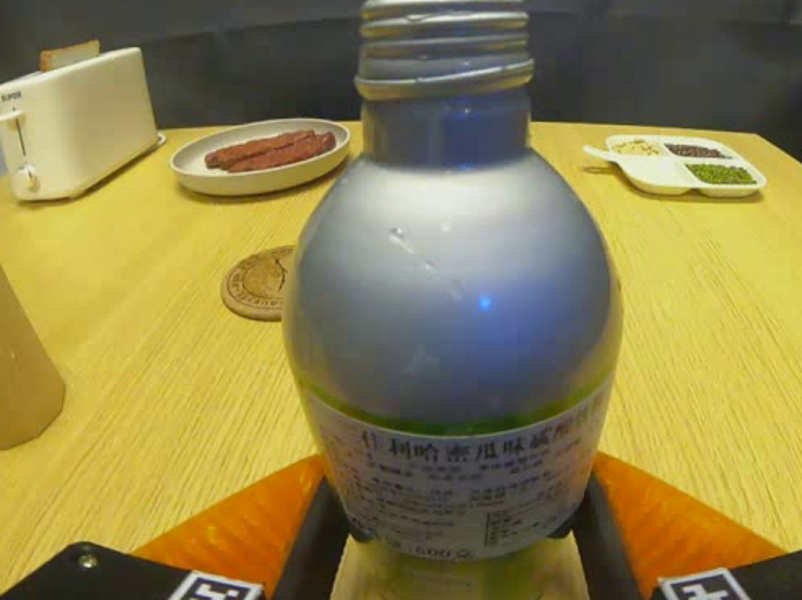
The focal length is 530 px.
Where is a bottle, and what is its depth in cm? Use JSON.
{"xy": [453, 309], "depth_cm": 7.4}
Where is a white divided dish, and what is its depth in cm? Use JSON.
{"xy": [682, 165], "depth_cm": 47.7}
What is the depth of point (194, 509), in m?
0.177
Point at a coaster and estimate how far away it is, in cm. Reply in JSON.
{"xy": [257, 283], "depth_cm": 33.0}
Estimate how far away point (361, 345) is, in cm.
7.7
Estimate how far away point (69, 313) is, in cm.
30.8
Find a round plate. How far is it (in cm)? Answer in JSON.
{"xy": [215, 179], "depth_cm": 45.6}
